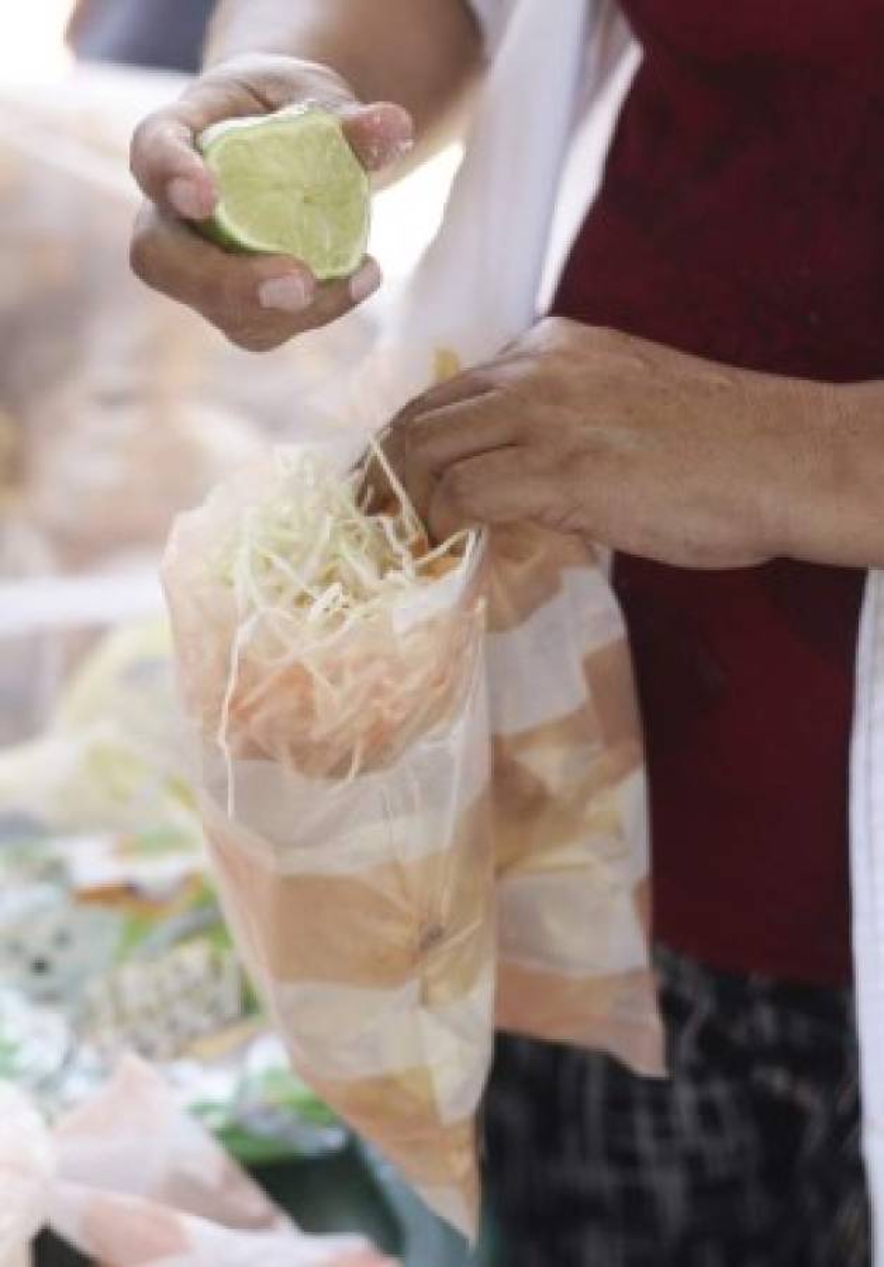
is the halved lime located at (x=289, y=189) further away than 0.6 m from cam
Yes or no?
yes
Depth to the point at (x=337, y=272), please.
It's 88.6 cm away.
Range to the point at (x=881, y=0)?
It's 90.9 cm away.
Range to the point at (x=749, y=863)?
It's about 102.0 cm away.
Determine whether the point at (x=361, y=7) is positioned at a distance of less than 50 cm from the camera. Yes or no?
no
